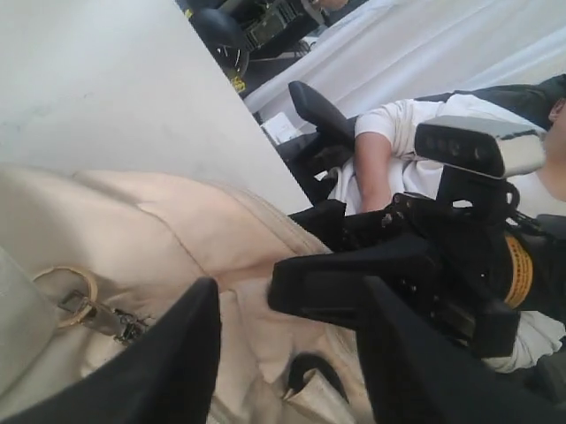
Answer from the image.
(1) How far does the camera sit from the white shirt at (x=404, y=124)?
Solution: 97.8 centimetres.
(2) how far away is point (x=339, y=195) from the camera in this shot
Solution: 90.2 centimetres.
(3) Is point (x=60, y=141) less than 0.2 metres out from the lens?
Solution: No.
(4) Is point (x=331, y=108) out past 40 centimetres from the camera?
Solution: Yes.
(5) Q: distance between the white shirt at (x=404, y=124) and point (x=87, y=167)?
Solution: 76.3 centimetres.
